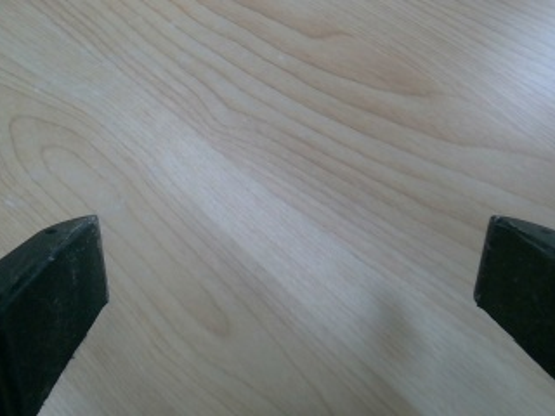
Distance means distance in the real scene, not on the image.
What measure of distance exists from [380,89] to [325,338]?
4.12 inches

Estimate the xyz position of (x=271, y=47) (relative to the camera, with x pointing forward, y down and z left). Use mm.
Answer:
(170, -72, 3)

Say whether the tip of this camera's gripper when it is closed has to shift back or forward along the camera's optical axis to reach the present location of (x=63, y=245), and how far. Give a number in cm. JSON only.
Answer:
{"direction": "back", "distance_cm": 4.1}

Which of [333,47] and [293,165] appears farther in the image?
[333,47]

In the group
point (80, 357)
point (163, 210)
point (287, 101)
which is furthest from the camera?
point (287, 101)

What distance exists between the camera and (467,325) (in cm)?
12.4

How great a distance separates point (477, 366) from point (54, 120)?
0.588ft

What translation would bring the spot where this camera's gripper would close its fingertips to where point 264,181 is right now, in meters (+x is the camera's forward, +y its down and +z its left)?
(0.030, -0.017, 0.008)

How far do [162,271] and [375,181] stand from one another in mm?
84

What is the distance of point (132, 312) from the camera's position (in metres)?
0.122

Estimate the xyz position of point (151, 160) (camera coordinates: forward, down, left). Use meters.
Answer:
(0.145, -0.019, 0.049)

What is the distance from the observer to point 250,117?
0.154 metres

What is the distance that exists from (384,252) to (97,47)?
0.501ft

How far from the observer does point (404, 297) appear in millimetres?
127

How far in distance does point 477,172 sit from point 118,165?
0.452 feet

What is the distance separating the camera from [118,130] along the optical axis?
150mm

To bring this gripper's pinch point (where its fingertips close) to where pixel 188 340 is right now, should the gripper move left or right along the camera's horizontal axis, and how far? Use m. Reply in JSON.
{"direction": "left", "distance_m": 0.032}

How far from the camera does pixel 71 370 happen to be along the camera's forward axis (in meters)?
0.114

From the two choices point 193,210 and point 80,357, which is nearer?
point 80,357

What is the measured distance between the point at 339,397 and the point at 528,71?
0.156 metres

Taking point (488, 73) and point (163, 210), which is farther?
point (488, 73)

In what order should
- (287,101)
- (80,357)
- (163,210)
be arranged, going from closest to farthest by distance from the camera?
(80,357) < (163,210) < (287,101)

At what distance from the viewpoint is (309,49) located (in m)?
0.170

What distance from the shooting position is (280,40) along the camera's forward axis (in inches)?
6.76

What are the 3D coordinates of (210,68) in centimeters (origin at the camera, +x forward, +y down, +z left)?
(16.4, -6.1, 3.0)

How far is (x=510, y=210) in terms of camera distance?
14.0 cm

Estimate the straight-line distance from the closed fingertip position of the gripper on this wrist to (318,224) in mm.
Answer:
26
